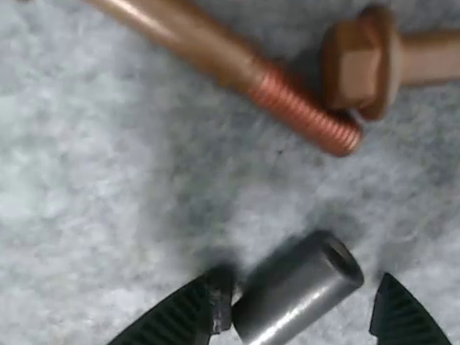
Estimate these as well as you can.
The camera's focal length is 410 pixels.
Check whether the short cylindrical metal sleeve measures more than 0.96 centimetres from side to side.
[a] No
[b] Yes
[b] Yes
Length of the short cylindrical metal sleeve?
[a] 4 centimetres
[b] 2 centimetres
[a] 4 centimetres
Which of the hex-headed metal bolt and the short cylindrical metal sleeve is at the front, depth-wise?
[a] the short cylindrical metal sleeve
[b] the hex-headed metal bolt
[b] the hex-headed metal bolt
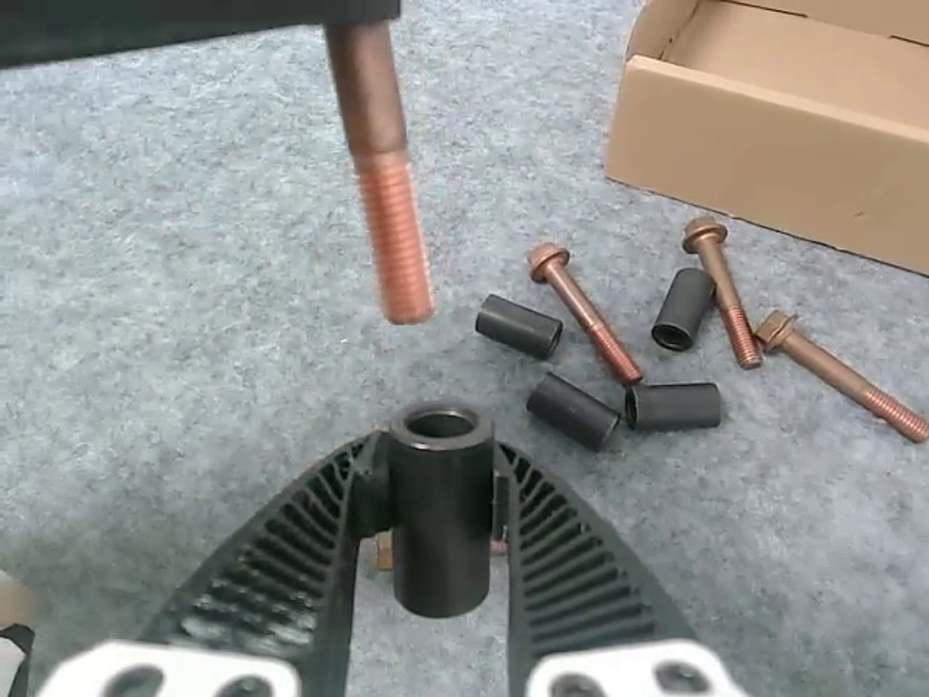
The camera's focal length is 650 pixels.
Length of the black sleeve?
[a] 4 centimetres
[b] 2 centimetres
[a] 4 centimetres
